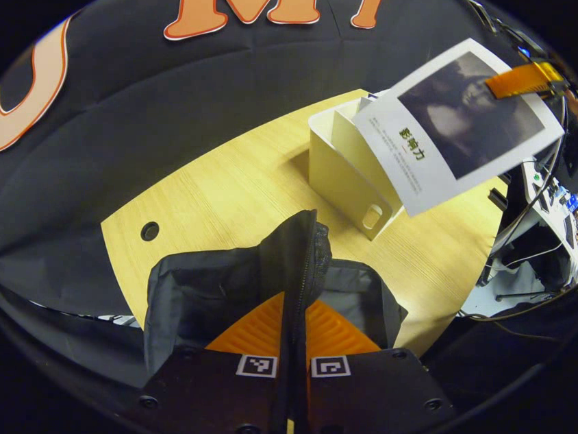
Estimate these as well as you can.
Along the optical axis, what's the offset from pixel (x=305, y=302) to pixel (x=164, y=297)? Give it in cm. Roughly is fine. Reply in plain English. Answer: About 20 cm further away.
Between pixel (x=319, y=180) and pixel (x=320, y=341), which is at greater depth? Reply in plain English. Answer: Pixel (x=319, y=180) sits farther back.
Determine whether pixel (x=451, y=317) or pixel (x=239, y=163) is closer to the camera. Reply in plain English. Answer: It's pixel (x=451, y=317).
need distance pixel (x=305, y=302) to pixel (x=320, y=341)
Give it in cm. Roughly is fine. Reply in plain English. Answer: 3 cm or so.
